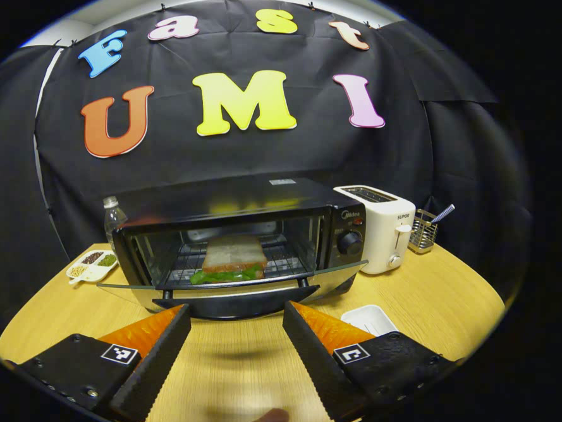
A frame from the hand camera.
Please report the distance between the lens and the point at <239, 93>.
22.6 inches

Please report the distance between the lens and the point at <200, 343>.
8.3 inches

Please report the distance between the lens and the point at <180, 133>.
21.7 inches

